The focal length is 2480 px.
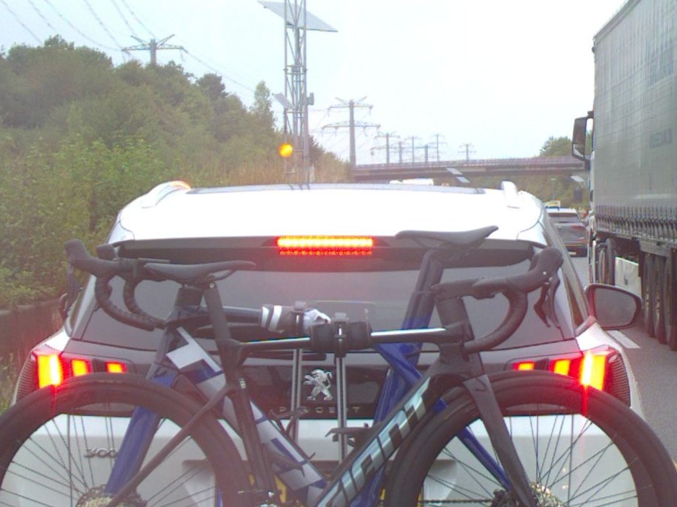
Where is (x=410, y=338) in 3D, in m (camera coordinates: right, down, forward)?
(0.17, 0.19, 5.71)

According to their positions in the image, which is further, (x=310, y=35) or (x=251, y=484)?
(x=310, y=35)

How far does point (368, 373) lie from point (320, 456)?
2.15 feet

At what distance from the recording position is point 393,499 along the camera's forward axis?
5.79 m

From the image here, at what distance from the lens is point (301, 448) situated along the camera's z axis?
20.0 ft

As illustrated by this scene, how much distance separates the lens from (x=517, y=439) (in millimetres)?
5705

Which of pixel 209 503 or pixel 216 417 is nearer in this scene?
pixel 216 417

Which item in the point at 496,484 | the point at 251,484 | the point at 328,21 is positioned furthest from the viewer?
the point at 328,21

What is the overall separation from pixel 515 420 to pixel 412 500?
34 cm

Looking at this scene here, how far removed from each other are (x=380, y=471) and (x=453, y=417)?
0.25 metres

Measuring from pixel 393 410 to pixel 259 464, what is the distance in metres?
0.42

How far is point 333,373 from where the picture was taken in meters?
5.61

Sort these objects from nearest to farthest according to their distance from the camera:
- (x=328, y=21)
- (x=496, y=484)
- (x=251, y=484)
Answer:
(x=251, y=484), (x=496, y=484), (x=328, y=21)

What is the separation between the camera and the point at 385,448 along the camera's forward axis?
6086 mm

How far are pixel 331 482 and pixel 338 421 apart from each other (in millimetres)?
164

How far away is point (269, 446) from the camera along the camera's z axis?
18.8ft

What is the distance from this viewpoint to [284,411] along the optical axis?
6093mm

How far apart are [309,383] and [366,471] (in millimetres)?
395

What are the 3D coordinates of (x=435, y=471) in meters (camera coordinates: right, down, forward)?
(0.22, 0.48, 5.51)

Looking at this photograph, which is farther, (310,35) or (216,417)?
(310,35)

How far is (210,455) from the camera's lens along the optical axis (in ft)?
20.2

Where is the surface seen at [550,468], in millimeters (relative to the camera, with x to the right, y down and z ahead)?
(518, 523, 6046)

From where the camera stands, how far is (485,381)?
18.9 feet
